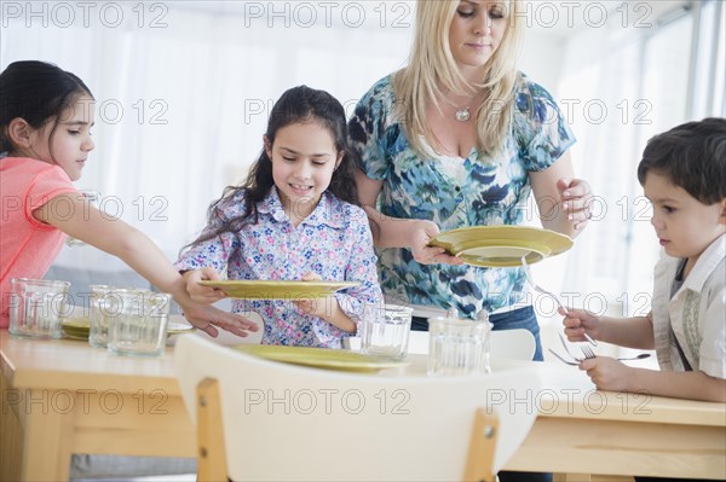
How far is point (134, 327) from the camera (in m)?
1.507
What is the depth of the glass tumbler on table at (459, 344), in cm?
148.8
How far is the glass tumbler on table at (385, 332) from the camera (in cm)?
164.7
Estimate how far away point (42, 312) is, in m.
1.636
